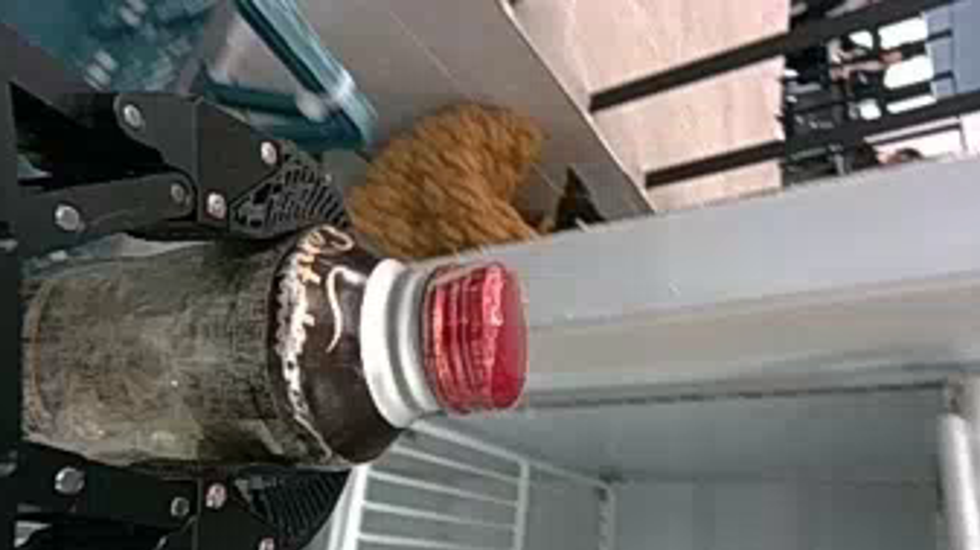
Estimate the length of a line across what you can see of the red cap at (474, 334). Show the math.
True span ≈ 3.1 cm
Edge pixels: (474, 266), (474, 411)
Apparent span = 411 - 266 = 145 px
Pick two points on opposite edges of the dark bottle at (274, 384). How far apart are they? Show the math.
True span ≈ 4.7 cm
Edge pixels: (274, 245), (274, 461)
Apparent span = 461 - 245 = 216 px
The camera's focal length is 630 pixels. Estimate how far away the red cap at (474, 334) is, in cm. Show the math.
Distance from the camera = focal length × true span / apparent span = 630 × 3.1 / 145 = 13.5 cm
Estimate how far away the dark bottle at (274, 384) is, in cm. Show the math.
Distance from the camera = focal length × true span / apparent span = 630 × 4.7 / 216 = 13.7 cm
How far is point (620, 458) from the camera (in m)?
0.492
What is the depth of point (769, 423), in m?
0.341
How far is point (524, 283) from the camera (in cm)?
25.7
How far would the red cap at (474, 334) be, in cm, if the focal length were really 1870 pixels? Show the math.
Distance from the camera = focal length × true span / apparent span = 1870 × 3.1 / 145 = 40.0 cm
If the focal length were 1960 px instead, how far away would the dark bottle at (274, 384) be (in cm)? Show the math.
Distance from the camera = focal length × true span / apparent span = 1960 × 4.7 / 216 = 42.6 cm
